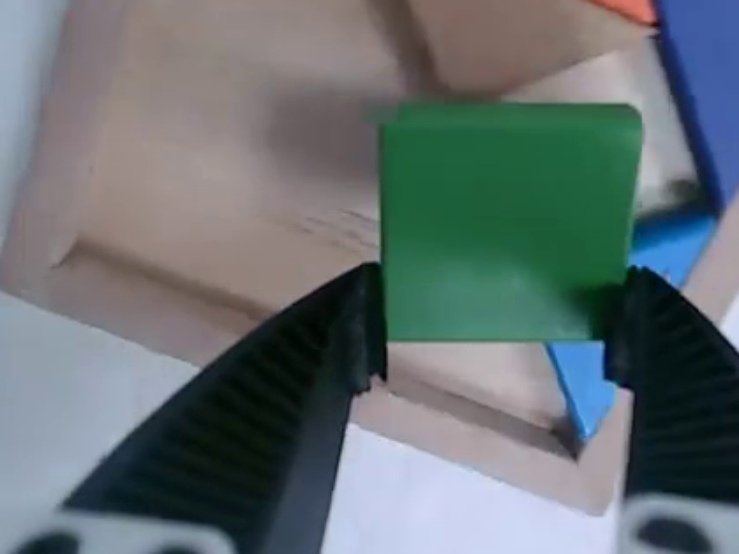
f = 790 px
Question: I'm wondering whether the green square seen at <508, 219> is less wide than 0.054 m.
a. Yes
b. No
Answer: a

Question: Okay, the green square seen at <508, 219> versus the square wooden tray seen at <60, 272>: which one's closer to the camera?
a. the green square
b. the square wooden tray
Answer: a

